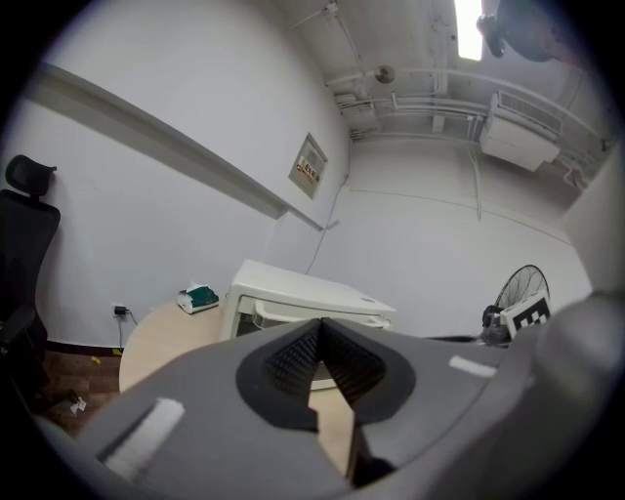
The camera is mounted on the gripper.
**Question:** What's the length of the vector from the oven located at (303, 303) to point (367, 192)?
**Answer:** approximately 1.79 m

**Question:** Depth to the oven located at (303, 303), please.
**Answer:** approximately 0.26 m

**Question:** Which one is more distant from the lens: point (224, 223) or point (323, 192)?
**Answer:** point (323, 192)

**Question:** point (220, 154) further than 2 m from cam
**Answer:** no

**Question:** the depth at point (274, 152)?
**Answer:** approximately 0.98 m

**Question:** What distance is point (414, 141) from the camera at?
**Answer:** approximately 1.51 m

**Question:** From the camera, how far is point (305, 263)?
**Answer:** approximately 1.69 m

